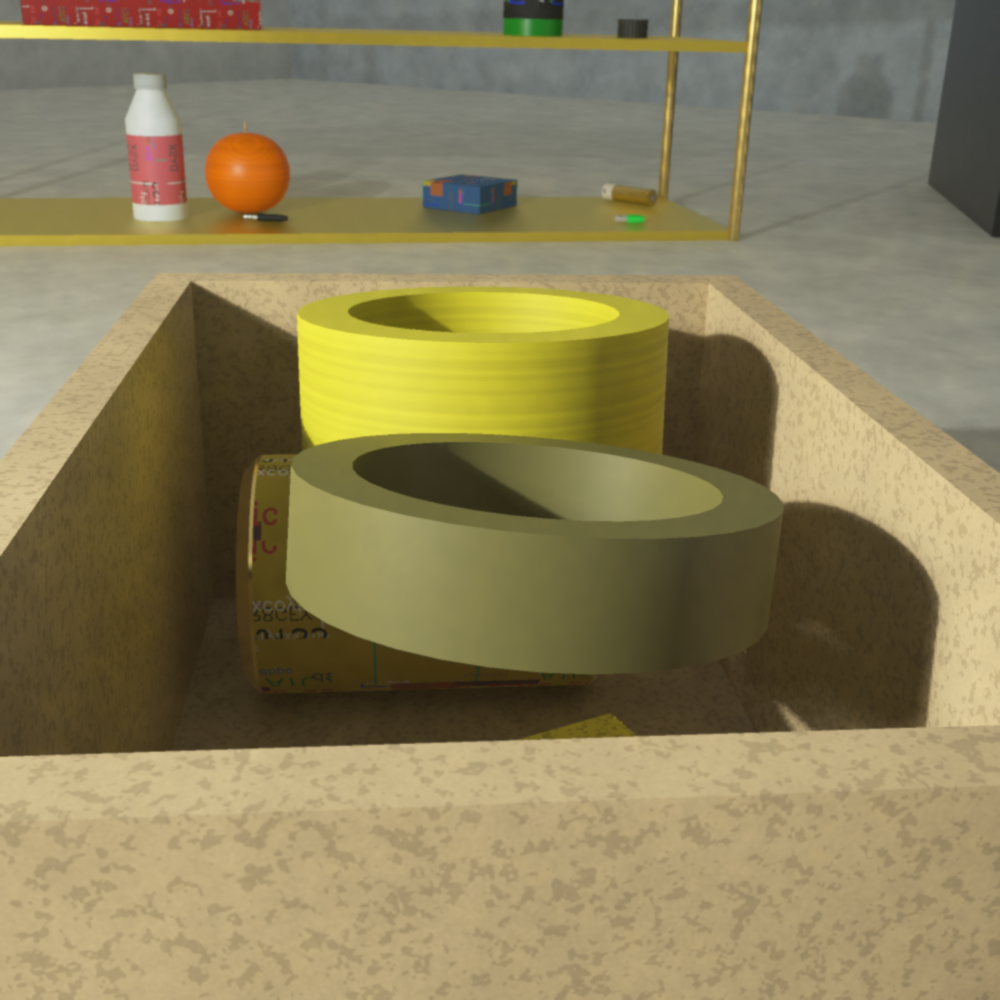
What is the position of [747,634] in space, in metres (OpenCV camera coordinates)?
(0.046, 0.025, 0.224)

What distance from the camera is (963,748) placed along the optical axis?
0.496ft

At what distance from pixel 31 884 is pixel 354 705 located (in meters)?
0.239

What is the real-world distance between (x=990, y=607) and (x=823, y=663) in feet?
0.292

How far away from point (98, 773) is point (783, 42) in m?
2.982

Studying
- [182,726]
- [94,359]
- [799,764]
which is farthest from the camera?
[182,726]

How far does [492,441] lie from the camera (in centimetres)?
28.5

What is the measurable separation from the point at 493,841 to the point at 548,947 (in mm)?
18

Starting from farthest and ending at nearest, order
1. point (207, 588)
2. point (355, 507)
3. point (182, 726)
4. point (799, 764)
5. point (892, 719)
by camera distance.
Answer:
point (207, 588)
point (182, 726)
point (892, 719)
point (355, 507)
point (799, 764)

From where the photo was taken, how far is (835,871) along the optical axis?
0.147m

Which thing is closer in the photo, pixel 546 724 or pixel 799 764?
pixel 799 764

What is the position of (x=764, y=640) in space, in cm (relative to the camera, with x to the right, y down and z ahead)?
(7.9, 4.2, 35.7)

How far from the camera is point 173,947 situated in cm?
14.2

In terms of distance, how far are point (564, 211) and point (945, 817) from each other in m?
1.188

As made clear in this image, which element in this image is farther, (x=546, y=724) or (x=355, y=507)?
(x=546, y=724)

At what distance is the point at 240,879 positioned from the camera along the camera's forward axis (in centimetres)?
13.9

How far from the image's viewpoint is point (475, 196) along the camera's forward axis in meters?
1.243

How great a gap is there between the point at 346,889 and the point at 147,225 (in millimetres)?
1090

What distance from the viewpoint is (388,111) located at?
102.36 inches

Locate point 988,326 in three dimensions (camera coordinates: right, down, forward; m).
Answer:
(0.358, -0.127, 0.879)

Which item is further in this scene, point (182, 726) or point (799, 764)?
point (182, 726)

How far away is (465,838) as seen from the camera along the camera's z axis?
14.0 centimetres

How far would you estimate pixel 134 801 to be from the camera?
0.137 meters
